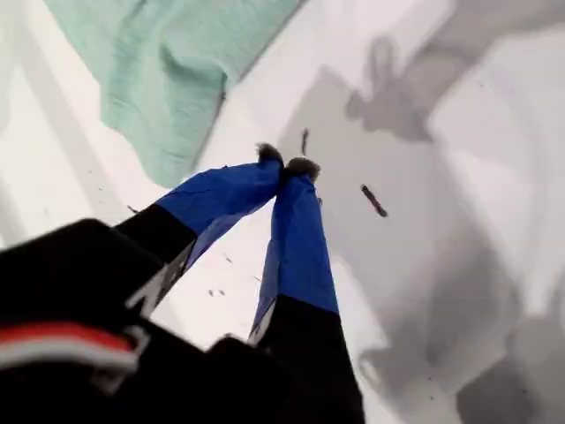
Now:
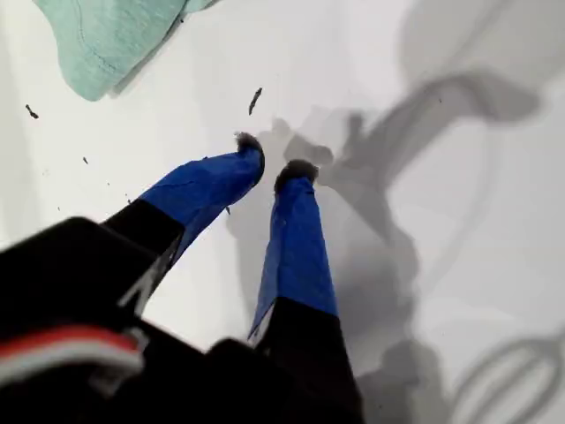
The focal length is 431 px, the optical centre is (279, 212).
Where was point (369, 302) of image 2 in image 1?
[475, 294]
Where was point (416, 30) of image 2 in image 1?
[415, 16]
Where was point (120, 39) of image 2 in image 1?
[181, 133]
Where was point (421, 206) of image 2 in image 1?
[488, 176]
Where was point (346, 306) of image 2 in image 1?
[453, 306]
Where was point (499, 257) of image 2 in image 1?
out of view
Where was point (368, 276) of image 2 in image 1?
[463, 267]
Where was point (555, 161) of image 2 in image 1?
out of view
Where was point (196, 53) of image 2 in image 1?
[241, 119]
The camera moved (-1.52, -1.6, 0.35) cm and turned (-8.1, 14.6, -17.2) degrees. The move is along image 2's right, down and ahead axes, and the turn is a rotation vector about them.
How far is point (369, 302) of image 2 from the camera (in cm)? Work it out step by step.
Same point in image 1: (475, 294)
Lens distortion: small
Corrected for the turn = (475, 294) rotated by (8.1, -14.6, 17.2) degrees = (332, 263)
Shift in y = 263 - 302 = -39 px
Pixels from centre = 263 - 212 = 51 px
Depth = (focal length × move down - pixels from centre × move ahead) / shift = (431 × (-1.6) - 51 × 0.35) / (-39) = (-689.6 - 17.85) / (-39) = -707.45 / (-39) = 18.1 cm
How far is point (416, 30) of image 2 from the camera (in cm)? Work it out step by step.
Same point in image 1: (415, 16)
Lens distortion: small
Corrected for the turn = (415, 16) rotated by (8.1, -14.6, 17.2) degrees = (368, -12)
Shift in x = 368 - 416 = -48 px
Pixels from centre = 368 - 279 = 89 px
Depth = (focal length × move right - pixels from centre × move ahead) / shift = (431 × (-1.52) - 89 × 0.35) / (-48) = (-655.12 - 31.15) / (-48) = -686.27 / (-48) = 14.3 cm
